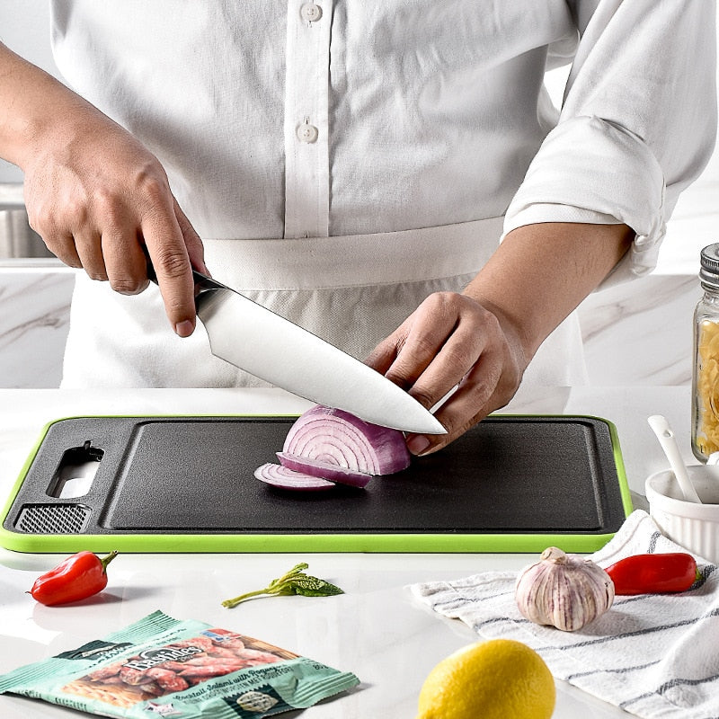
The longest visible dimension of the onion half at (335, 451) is 102 millimeters.
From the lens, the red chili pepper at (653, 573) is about 1022 millimeters away.
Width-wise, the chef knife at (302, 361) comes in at 41 millimeters.
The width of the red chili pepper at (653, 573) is 23 millimeters.
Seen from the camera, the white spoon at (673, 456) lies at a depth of 1059 millimeters.
